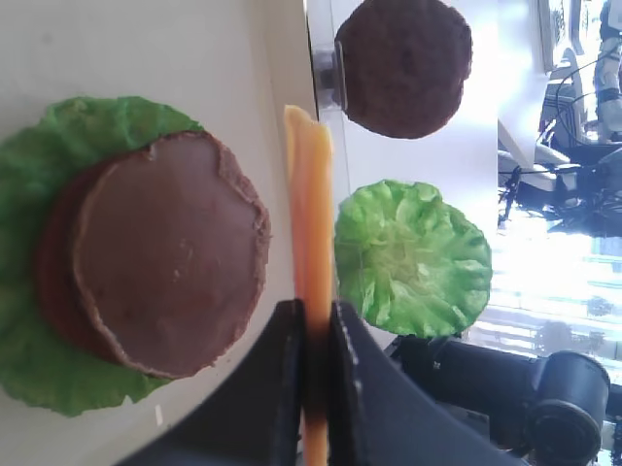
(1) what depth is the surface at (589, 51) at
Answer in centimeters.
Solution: 149.5 cm
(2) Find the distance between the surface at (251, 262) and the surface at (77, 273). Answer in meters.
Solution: 0.074 m
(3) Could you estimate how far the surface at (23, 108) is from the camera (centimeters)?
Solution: 17.4 cm
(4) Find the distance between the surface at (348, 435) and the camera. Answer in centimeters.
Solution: 7.6 cm
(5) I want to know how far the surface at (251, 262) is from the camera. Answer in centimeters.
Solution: 20.6 cm
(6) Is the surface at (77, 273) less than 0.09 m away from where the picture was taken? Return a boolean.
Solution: false
